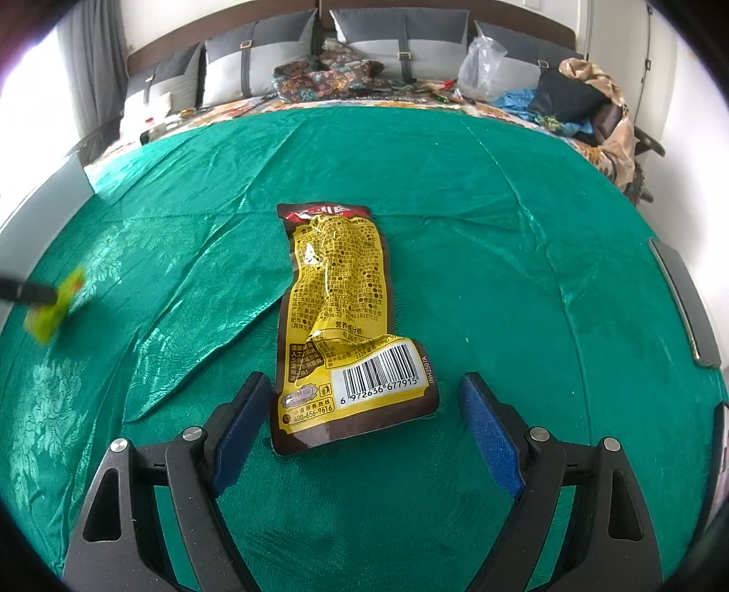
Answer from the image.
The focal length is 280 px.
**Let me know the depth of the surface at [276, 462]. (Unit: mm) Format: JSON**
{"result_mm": 99}

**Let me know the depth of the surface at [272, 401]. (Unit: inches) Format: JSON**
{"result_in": 4.3}

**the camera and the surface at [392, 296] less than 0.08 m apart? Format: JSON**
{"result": false}

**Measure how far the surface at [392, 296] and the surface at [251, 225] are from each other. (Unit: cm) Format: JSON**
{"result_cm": 12.2}

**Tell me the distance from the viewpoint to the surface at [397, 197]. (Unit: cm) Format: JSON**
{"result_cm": 21.0}

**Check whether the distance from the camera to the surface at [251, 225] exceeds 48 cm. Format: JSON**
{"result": false}

